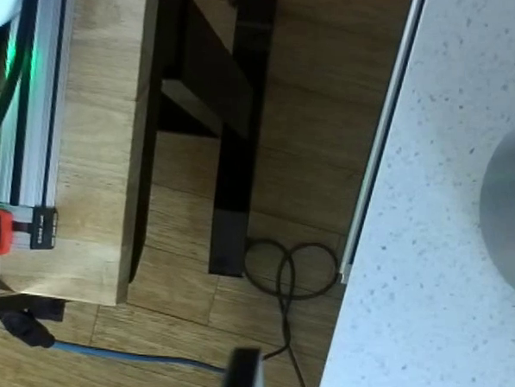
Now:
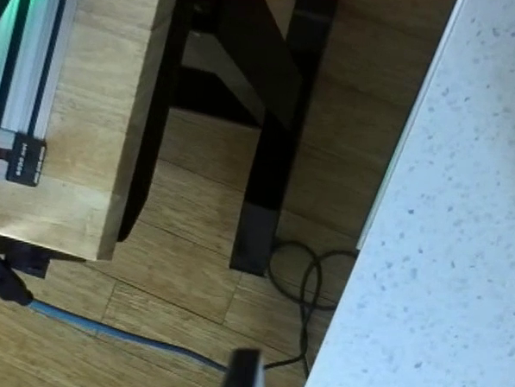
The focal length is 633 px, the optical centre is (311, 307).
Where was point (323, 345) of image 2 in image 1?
[328, 361]
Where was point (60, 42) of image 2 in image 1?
[57, 121]
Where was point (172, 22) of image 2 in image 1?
[150, 88]
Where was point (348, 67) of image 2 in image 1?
[293, 69]
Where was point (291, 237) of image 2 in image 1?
[261, 235]
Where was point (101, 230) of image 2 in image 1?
[116, 279]
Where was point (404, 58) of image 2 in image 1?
[344, 54]
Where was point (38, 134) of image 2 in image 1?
[49, 203]
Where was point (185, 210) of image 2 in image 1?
[156, 222]
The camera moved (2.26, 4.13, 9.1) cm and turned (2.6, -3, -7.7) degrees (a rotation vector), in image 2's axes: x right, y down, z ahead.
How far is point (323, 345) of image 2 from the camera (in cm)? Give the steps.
In image 1: (328, 361)
Lens distortion: small
Corrected for the turn = (328, 361) rotated by (-2.6, 3, 7.7) degrees = (352, 394)
Disparity in y = 394 - 345 = 49 px
Pixels from centre = 394 - 307 = 87 px
Depth = (focal length * move down - pixels from centre * move ahead) / disparity = (633 * 4.13 - 87 * 9.1) / 49 = (2614.29 - 791.7) / 49 = 1822.59 / 49 = 37.2 cm
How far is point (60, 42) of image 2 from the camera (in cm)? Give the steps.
In image 1: (57, 121)
Lens distortion: small
Corrected for the turn = (57, 121) rotated by (-2.6, 3, 7.7) degrees = (122, 126)
Disparity in y = 126 - 42 = 84 px
Pixels from centre = 126 - 307 = -181 px
Depth = (focal length * move down - pixels from centre * move ahead) / disparity = (633 * 4.13 - (-181) * 9.1) / 84 = (2614.29 - (-1647.1)) / 84 = 4261.39 / 84 = 50.7 cm
